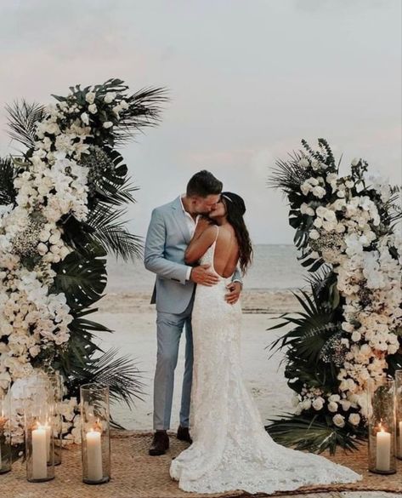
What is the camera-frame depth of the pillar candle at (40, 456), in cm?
472.7
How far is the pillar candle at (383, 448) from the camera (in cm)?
477.3
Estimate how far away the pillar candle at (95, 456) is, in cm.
464.1
